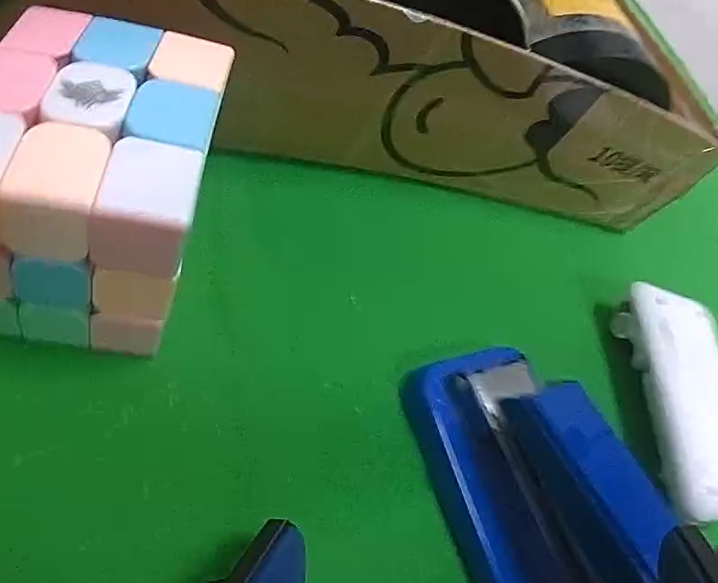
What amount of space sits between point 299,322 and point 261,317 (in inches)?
0.52

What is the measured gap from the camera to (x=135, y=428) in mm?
148

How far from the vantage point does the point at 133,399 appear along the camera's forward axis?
15.2cm

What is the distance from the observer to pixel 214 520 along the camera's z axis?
5.67 inches

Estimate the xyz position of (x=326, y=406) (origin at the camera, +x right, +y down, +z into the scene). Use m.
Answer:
(-0.011, 0.037, 0.176)

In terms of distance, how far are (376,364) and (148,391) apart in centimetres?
7.8

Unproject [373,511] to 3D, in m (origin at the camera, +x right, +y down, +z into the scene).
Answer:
(0.003, 0.068, 0.164)

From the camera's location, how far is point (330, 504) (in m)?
0.16

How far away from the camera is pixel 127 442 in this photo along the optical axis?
145 millimetres

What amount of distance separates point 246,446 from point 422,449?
60 mm

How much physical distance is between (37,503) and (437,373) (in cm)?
13.4

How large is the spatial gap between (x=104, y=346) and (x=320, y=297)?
3.03 inches

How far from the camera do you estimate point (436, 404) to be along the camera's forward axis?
180 millimetres

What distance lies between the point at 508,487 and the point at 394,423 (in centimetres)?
4.4

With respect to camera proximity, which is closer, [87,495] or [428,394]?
[87,495]

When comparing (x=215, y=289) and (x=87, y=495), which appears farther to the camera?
(x=215, y=289)

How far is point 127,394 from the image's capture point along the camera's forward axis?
0.498ft

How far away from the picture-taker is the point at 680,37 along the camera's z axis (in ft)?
3.93

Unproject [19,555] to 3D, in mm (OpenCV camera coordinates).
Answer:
(-95, 63, 116)

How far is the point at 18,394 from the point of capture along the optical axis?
13.7 cm
